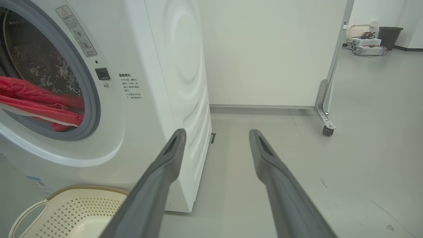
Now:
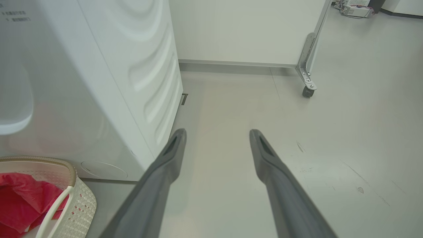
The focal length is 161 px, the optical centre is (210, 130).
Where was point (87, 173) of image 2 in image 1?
hidden
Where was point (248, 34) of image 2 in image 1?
[268, 83]
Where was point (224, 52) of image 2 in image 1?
[247, 98]
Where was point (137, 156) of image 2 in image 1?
[183, 187]
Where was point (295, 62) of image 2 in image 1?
[312, 104]
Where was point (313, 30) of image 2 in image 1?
[326, 77]
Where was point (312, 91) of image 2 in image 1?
[332, 130]
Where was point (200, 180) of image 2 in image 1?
[231, 212]
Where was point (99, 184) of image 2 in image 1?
hidden
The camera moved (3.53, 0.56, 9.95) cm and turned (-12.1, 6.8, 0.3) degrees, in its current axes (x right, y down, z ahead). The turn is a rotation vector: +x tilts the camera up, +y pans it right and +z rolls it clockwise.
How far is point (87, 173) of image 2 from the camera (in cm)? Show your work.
Same point in image 1: hidden, so can't triangulate
Depth by eye ≈ 44.5 cm
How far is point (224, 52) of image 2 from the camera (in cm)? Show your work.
Same point in image 1: (247, 98)
Lens distortion: small
Without the rotation = (247, 98) rotated by (12.1, -6.8, -0.3) degrees = (229, 61)
Parallax in y = 61 − 52 = 9 px, too small to triangulate
Depth by eye ≈ 82.4 cm
